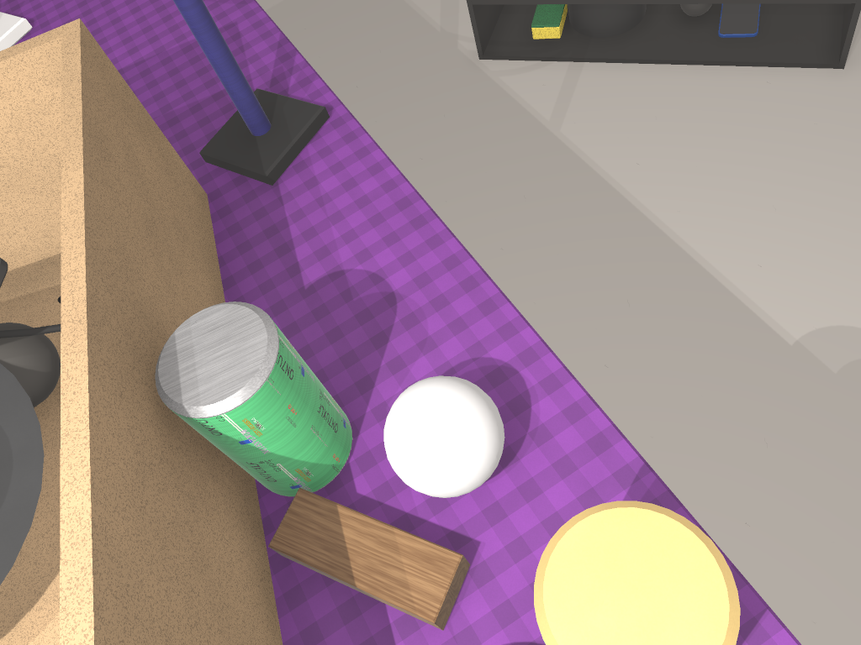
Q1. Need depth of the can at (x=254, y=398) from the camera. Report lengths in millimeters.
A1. 349

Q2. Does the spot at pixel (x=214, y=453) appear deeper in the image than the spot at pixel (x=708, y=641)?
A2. Yes.

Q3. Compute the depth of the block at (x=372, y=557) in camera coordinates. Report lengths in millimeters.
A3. 391

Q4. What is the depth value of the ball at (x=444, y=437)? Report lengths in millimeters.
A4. 373

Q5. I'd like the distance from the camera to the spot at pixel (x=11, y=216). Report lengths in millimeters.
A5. 557

